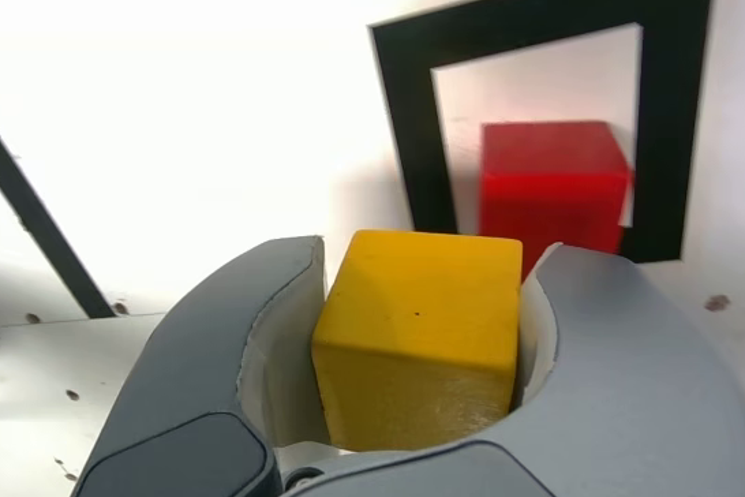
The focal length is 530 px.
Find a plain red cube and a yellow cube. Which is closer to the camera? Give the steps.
Plain red cube: at (554, 178), depth ~ 15.1 cm
Yellow cube: at (415, 335), depth ~ 10.3 cm
Depths: 10.3 < 15.1
Closer: yellow cube
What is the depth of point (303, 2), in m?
0.174
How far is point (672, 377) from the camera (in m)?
0.068
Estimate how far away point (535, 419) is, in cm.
6.4
